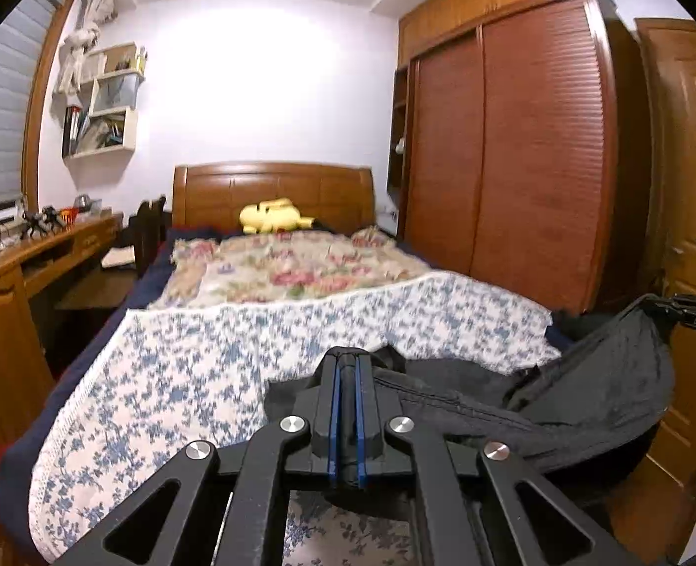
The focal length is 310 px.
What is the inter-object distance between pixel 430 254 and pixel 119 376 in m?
1.555

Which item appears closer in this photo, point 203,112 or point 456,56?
point 456,56

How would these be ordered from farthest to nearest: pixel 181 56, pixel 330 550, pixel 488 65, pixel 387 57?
pixel 387 57 > pixel 181 56 > pixel 488 65 > pixel 330 550

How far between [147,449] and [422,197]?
5.649 ft

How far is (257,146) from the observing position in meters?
1.820

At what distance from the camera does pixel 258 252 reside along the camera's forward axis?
1.510 m

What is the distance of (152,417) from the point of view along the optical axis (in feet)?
1.405

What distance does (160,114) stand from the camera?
4.949 ft

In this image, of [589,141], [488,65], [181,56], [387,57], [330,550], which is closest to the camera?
[330,550]

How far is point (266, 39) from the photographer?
1.594m

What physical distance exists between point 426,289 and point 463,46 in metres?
1.307

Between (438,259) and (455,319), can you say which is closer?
(455,319)

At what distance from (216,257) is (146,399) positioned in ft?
3.322

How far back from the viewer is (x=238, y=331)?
0.768 meters

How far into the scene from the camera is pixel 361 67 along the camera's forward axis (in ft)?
6.114

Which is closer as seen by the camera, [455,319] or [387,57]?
[455,319]

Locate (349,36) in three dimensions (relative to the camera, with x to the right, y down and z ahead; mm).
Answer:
(11, -1853, 1761)

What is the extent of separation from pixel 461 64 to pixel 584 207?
1.004 metres

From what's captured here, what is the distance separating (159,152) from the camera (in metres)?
1.593

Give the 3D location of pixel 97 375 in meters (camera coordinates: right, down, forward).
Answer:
(-0.555, 0.199, 0.488)

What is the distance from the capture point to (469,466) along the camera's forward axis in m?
0.063

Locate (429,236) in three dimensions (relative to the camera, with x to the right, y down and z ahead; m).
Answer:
(0.456, -0.261, 1.670)

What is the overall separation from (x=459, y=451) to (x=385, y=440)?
21 millimetres
